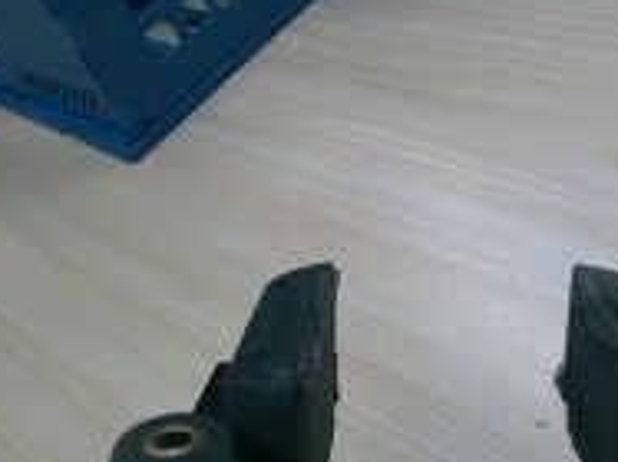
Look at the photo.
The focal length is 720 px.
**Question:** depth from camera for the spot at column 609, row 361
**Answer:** 80 millimeters

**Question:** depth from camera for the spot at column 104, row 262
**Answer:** 247 millimeters

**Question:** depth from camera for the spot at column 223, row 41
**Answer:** 295 millimeters

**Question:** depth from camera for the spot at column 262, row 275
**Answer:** 220 millimeters

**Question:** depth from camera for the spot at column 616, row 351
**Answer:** 78 millimeters

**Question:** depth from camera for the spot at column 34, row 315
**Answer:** 240 millimeters

